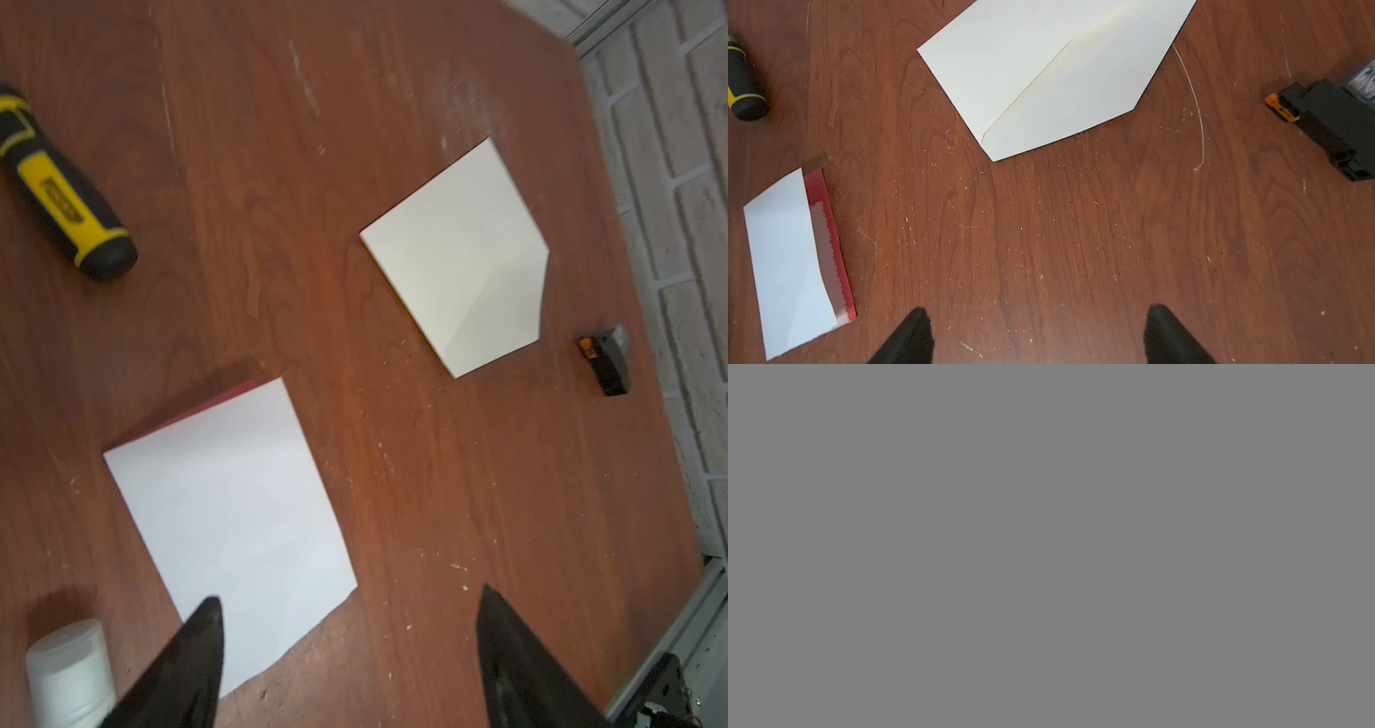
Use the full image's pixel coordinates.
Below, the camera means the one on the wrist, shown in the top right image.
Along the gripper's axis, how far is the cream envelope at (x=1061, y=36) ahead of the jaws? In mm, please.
approximately 228 millimetres

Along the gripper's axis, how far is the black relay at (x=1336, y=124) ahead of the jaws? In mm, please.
approximately 131 millimetres

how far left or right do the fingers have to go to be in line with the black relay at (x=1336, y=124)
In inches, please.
right: 7.8 inches

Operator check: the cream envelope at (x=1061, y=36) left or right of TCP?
right

